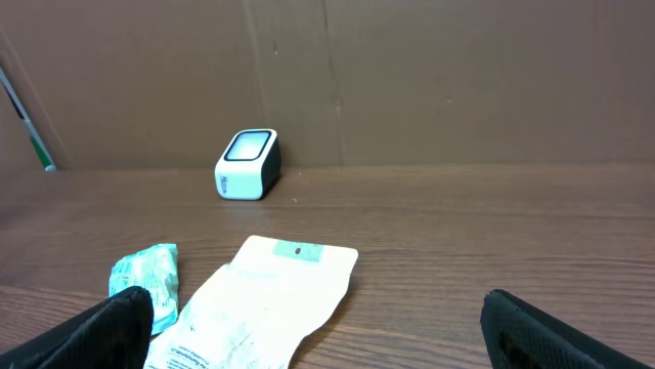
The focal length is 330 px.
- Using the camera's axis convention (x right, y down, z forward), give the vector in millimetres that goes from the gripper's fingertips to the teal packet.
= (-201, 63, 279)
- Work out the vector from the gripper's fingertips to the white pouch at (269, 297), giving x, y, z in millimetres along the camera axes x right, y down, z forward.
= (-54, 78, 232)
